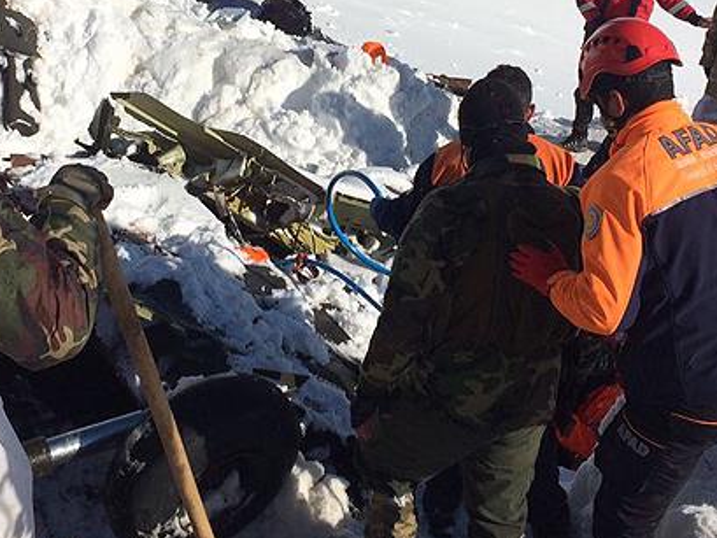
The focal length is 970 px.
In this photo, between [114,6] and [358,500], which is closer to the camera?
[358,500]

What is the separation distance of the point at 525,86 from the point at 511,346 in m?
1.51

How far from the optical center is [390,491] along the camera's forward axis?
3661mm

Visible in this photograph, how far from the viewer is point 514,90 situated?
3419mm

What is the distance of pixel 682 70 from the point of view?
13.7m

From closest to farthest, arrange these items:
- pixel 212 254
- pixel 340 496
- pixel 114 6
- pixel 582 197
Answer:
1. pixel 582 197
2. pixel 340 496
3. pixel 212 254
4. pixel 114 6

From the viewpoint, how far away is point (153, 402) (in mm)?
3006

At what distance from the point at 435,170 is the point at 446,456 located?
129cm

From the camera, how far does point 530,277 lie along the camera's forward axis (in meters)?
3.11

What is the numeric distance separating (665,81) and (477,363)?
1.11 m

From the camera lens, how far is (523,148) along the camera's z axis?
3311 mm

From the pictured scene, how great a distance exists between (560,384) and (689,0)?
14.7m

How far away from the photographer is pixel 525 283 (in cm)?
316

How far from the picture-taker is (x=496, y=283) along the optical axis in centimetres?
318

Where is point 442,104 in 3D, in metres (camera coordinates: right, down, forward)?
(0.78, -1.54, 9.00)

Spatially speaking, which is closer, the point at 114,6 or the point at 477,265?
the point at 477,265

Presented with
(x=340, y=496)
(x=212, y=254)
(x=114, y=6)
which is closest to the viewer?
(x=340, y=496)

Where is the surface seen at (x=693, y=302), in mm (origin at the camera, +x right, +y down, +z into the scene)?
(1000, 97, 2927)

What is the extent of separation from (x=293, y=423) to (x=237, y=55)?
202 inches

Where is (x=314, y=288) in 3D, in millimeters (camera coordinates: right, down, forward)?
(-280, 119, 6182)

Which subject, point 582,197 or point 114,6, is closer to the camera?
point 582,197

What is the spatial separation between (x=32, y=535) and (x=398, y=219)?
7.00 ft

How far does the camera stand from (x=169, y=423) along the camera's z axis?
9.93 ft
